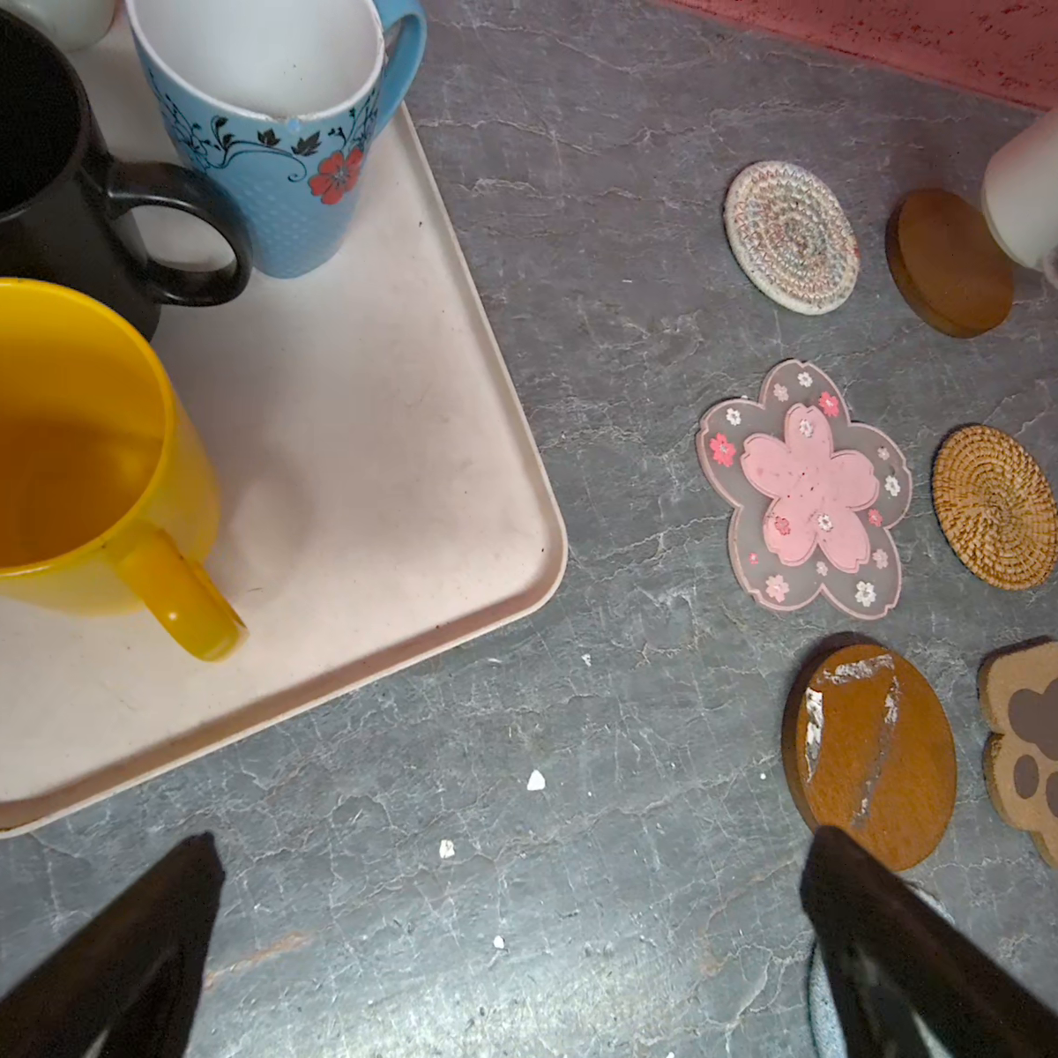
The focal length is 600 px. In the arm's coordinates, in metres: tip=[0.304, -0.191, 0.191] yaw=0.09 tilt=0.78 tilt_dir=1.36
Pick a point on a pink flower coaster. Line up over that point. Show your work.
Pink flower coaster: at (809, 472)
Going straight down, the gripper lands at: (390, 761)
Offset right in the picture ≈ 0.246 m
Offset up in the picture ≈ 0.147 m
Picture right, in the arm's axes = (cos(yaw), sin(yaw)) = (cos(0.09), sin(0.09)) = (0.996, 0.090)
Picture up, in the arm's axes = (-sin(yaw), cos(yaw)) = (-0.090, 0.996)
Move = offset right · picture right + offset up · picture up = 0.246 · (0.996, 0.090) + 0.147 · (-0.090, 0.996) = (0.232, 0.169) m
New position = tip + move = (0.304, -0.191) + (0.232, 0.169) = (0.536, -0.022) m
Length of the move = √(0.232² + 0.169²) = 0.287 m
Lined up before moving (within 0.02 m)? 0.287 ≥ 0.02, so no
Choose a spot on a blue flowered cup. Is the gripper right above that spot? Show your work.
Blue flowered cup: at (280, 90)
Going straight down, the gripper lands at: (390, 761)
Offset right in the picture ≈ -0.061 m
Offset up in the picture ≈ 0.238 m
Picture right, in the arm's axes = (cos(yaw), sin(yaw)) = (cos(0.09), sin(0.09)) = (0.996, 0.090)
Picture up, in the arm's axes = (-sin(yaw), cos(yaw)) = (-0.090, 0.996)
Move = offset right · picture right + offset up · picture up = -0.061 · (0.996, 0.090) + 0.238 · (-0.090, 0.996) = (-0.082, 0.232) m
New position = tip + move = (0.304, -0.191) + (-0.082, 0.232) = (0.222, 0.041) m
Length of the move = √((-0.082)² + 0.232²) = 0.246 m
Lined up (within 0.02 m)? 0.246 ≥ 0.02, so no
